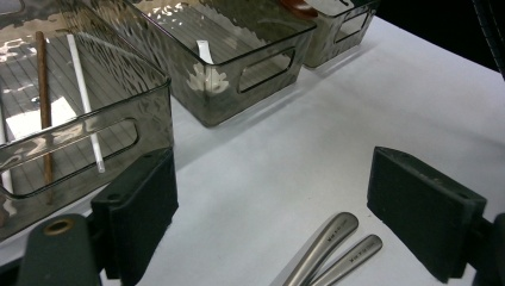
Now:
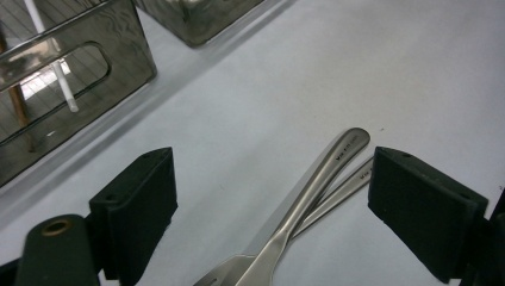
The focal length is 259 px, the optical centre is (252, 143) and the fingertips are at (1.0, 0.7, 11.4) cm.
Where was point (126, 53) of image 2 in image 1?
[152, 128]
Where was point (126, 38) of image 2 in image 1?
[156, 117]
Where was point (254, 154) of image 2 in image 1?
[252, 228]
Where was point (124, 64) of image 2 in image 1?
[149, 137]
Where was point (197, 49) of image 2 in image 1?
[210, 129]
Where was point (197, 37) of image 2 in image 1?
[212, 119]
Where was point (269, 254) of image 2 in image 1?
out of view
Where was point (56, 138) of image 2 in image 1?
[74, 194]
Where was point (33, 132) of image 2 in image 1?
[55, 188]
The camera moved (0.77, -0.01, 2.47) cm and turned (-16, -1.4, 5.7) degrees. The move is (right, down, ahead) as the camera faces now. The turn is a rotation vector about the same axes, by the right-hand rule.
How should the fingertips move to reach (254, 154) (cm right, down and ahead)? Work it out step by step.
In image 1: (252, 228)
Lens distortion: small
Corrected for the turn = (252, 228) rotated by (16, 1.4, -5.7) degrees = (263, 152)
Shift in x = 263 − 254 = 9 px, too small to triangulate
Depth by eye ≈ 19.4 cm
Right of the camera = (x − centre x) × depth ÷ focal length = (254 − 252) × 19.4 ÷ 259 = 0.1 cm
Down from the camera = (y − centre y) × depth ÷ focal length = (154 − 143) × 19.4 ÷ 259 = 0.8 cm
Offset = (right, down, depth) − fingertips = (0.1, 0.8, 19.4) − (1.0, 0.7, 11.4) = (-0.9, 0.1, 8.0) cm
Is that point where the fingertips would close? no
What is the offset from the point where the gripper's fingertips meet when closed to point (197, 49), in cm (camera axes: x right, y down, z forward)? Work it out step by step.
In image 1: (210, 129)
Lens distortion: small, but there's too little parallax to triangulate reliably
Depth by eye ≈ 23.0 cm
Right of the camera = (x − centre x) × depth ÷ focal length = (197 − 252) × 23.0 ÷ 259 = -4.9 cm
Down from the camera = (y − centre y) × depth ÷ focal length = (49 − 143) × 23.0 ÷ 259 = -8.3 cm
Offset = (right, down, depth) − fingertips = (-4.9, -8.3, 23.0) − (1.0, 0.7, 11.4) = (-5.9, -9.0, 11.6) cm
Is that point where the fingertips would close? no
